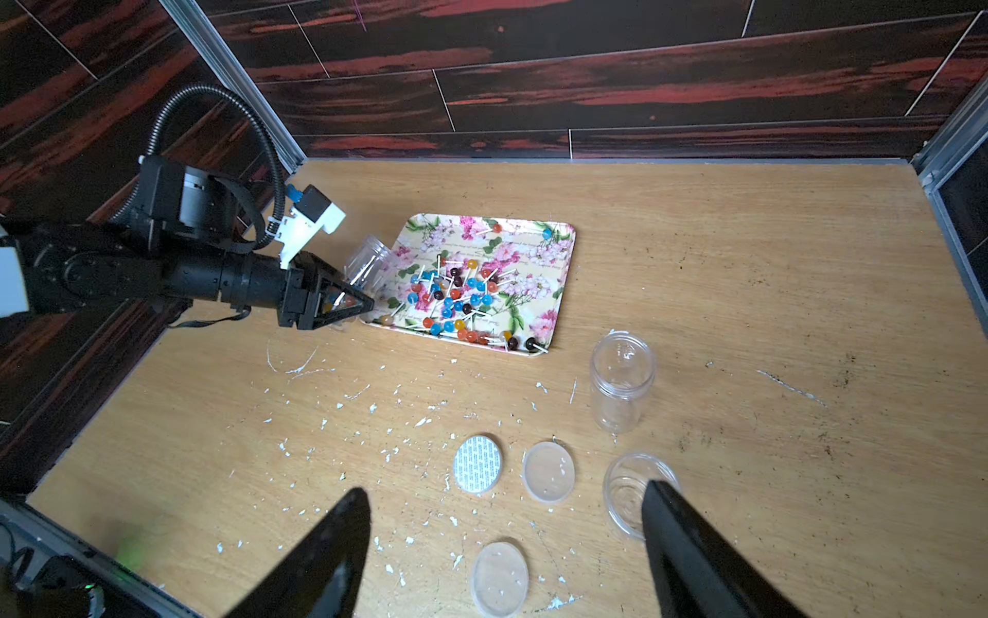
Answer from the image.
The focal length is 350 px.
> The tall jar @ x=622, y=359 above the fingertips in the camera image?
Yes.
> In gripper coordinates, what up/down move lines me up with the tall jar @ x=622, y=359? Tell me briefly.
It's 8 cm down.
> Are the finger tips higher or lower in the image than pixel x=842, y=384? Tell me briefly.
In the image, the finger tips appear lower than pixel x=842, y=384.
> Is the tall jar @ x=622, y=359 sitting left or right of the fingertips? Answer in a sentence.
To grasp the tall jar @ x=622, y=359, the jaws have to slide right.
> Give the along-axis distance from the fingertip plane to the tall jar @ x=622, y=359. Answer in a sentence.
Measured along the approach axis, the fingertips are short of the tall jar @ x=622, y=359 by 19 cm.
